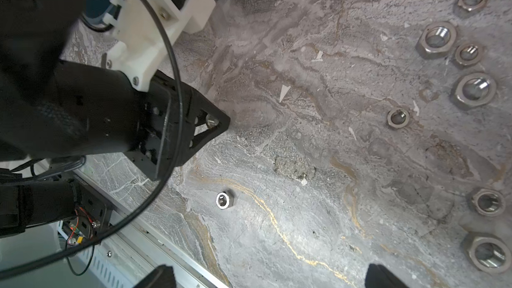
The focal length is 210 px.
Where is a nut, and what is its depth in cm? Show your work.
Location: (485, 249)
Opposite edges: (477, 267), (497, 237)
Span in pixels = sqrt((497 - 477)**2 + (267 - 237)**2) = 36 px
True span ~ 2.6 cm
Distance = focal length * true span / span in pixels = 210 * 2.6 / 36 = 15.2 cm
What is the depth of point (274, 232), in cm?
23.2
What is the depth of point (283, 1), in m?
0.238
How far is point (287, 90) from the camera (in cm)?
23.2
